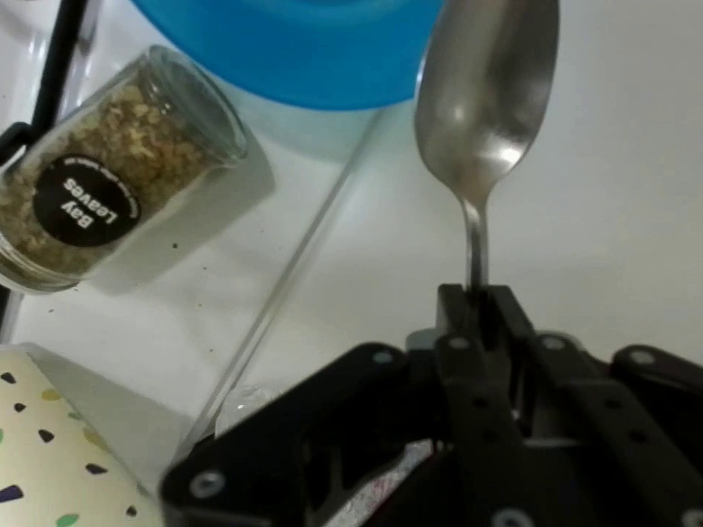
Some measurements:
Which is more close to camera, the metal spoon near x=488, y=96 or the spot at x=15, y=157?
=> The metal spoon near x=488, y=96 is closer to the camera.
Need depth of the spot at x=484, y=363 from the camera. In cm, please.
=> It's roughly 11.7 cm from the lens.
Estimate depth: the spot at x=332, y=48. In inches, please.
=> Looks like 7.1 in.
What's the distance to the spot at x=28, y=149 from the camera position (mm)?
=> 176 mm, roughly.
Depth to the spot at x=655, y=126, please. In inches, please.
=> It's about 9.1 in away.
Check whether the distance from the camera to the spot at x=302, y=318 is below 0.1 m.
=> no
